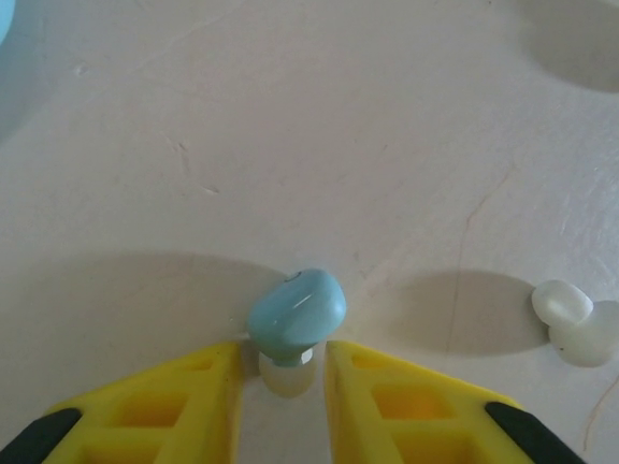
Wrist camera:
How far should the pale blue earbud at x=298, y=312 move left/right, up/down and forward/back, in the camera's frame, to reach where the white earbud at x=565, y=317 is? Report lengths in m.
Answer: Right 0.066 m; down 0.006 m; forward 0.016 m.
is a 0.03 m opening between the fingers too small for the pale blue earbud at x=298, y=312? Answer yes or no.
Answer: No.
